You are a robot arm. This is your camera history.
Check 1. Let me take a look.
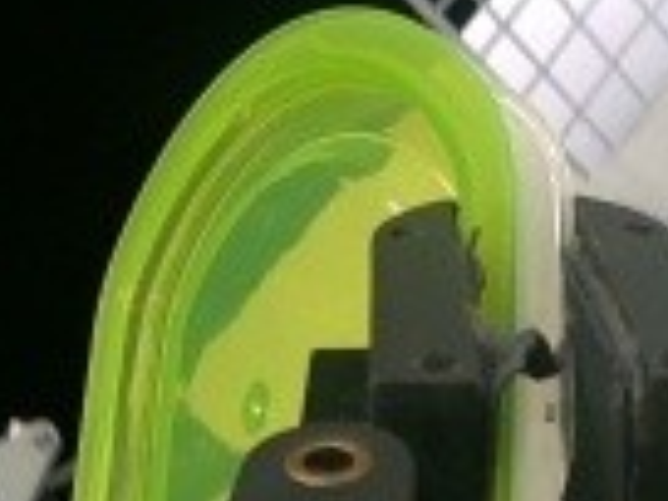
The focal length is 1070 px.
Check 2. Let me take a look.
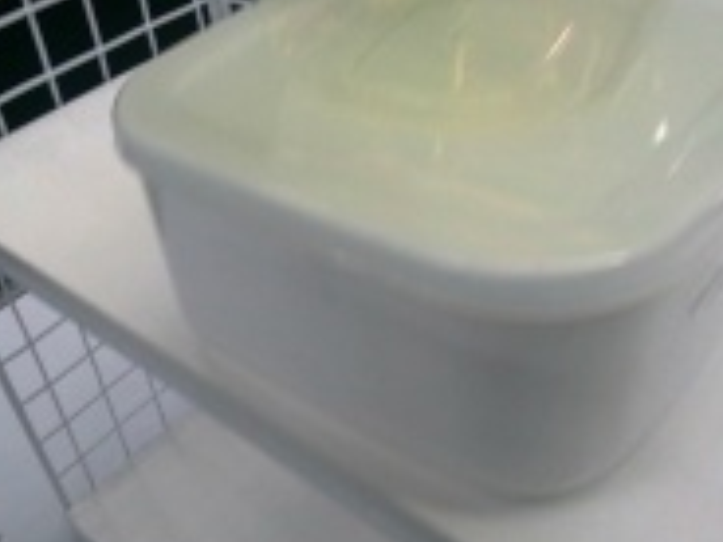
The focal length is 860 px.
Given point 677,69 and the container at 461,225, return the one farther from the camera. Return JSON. {"result": "point 677,69"}
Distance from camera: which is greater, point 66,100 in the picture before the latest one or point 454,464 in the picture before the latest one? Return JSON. {"result": "point 66,100 in the picture before the latest one"}
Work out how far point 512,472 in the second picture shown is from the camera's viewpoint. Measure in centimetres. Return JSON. {"result_cm": 16.1}
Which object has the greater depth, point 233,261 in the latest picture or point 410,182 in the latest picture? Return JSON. {"result": "point 233,261 in the latest picture"}
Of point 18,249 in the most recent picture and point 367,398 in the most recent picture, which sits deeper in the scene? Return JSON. {"result": "point 18,249 in the most recent picture"}
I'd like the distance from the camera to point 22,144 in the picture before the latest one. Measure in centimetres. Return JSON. {"result_cm": 114.4}
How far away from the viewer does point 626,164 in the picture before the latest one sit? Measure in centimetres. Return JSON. {"result_cm": 41.3}
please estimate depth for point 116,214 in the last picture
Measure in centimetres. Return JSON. {"result_cm": 26.5}
